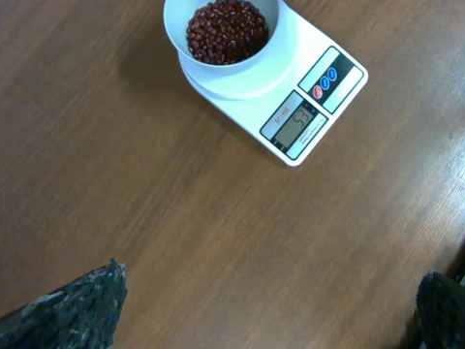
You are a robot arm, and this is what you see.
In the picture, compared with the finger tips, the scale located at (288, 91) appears higher.
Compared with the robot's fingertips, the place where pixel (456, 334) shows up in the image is lower.
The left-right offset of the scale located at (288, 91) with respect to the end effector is 1.4 cm to the right.
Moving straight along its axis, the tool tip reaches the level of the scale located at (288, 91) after 31.2 cm.
